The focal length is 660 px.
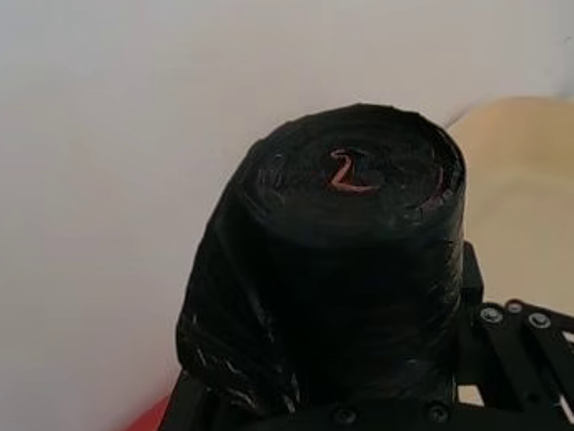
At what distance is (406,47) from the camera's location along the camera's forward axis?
1.694ft

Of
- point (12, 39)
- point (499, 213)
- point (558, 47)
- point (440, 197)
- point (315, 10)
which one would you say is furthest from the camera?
point (558, 47)

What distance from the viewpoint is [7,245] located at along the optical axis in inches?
12.87

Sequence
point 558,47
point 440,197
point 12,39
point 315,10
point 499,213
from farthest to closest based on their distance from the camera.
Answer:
point 558,47, point 499,213, point 315,10, point 12,39, point 440,197

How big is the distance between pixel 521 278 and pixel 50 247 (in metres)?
0.34

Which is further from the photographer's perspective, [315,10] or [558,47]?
[558,47]

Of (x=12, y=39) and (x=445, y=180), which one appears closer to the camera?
(x=445, y=180)

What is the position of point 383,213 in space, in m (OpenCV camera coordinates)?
(0.018, 0.000, 0.121)

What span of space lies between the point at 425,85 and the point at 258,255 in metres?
0.46

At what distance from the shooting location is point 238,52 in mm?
395

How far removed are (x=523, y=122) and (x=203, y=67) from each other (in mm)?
327

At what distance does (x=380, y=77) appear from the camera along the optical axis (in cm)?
50.2

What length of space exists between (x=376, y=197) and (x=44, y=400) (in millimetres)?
299

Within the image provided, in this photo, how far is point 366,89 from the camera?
1.627 feet

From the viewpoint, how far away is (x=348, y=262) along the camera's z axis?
11.8 cm

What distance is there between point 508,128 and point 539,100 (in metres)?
0.04

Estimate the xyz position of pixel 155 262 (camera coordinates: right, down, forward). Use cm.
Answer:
(-7.6, 2.7, 39.7)

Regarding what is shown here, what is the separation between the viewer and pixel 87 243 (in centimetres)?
35.9

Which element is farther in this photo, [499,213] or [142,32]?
[499,213]

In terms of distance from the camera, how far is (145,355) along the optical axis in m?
0.41

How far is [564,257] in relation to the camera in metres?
0.51

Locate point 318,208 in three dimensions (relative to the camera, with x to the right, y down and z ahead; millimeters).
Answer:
(6, -1, 124)
